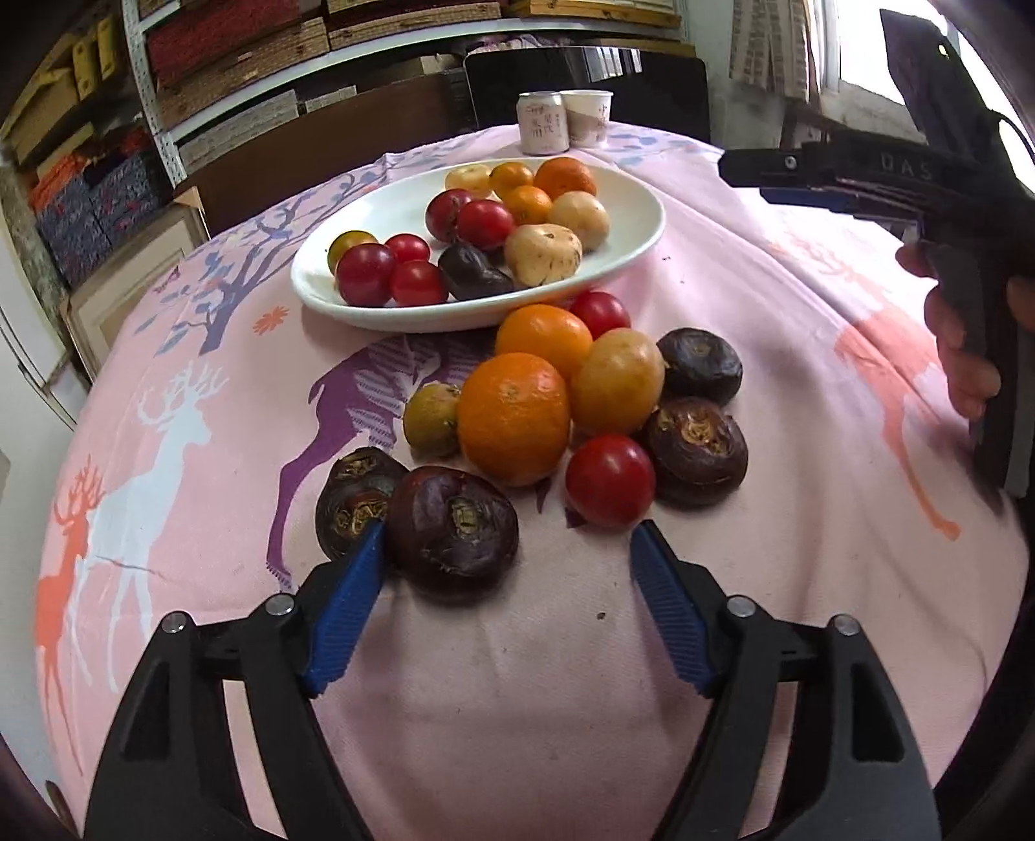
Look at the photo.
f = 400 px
Between the dark passion fruit at pixel column 451, row 530 and the red tomato at pixel column 609, row 480, the bigger one in real life is the dark passion fruit.
For the red tomato at pixel column 609, row 480 to get to the white plate at pixel column 393, row 208, it must be dragged across the image to the left.
In this photo, the way the dark passion fruit at pixel column 451, row 530 must go, left or right, to reach the red tomato at pixel column 609, row 480 is right.
the white plate at pixel column 393, row 208 is the destination; in depth from the camera, the pink cloth at pixel column 537, row 711 goes farther
Toward the pink cloth at pixel column 537, row 711, the dark passion fruit at pixel column 451, row 530 needs a camera-frame move of 2.5 centimetres to the right, 5.5 centimetres down and 1.4 centimetres back.
toward the white plate at pixel column 393, row 208, the camera-relative depth direction for the red tomato at pixel column 609, row 480: farther
In image terms, the vertical direction the red tomato at pixel column 609, row 480 must move to reach the pink cloth at pixel column 537, row 711 is down.
